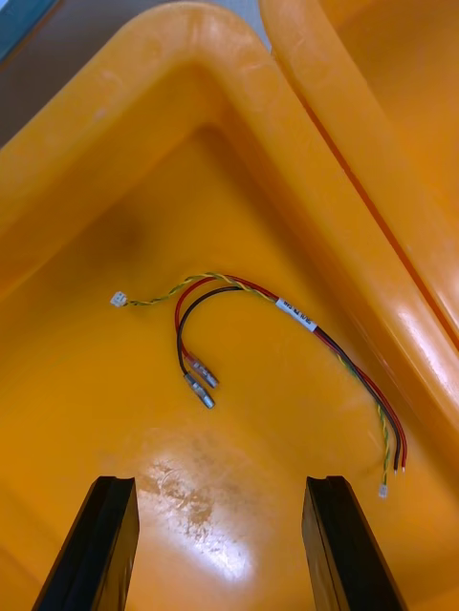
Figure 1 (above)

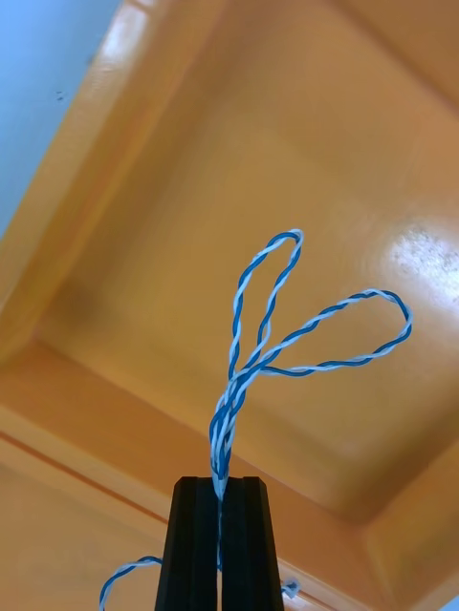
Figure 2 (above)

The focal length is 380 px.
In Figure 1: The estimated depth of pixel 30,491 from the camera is 9 inches.
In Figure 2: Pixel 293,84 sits 8 inches from the camera.
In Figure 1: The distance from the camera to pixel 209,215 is 7 inches.
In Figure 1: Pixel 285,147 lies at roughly 4 inches from the camera.
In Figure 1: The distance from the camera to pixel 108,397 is 8 inches.
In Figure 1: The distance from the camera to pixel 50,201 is 5 inches.
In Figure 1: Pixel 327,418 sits 8 inches from the camera.
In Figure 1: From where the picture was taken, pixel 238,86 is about 4 inches away.
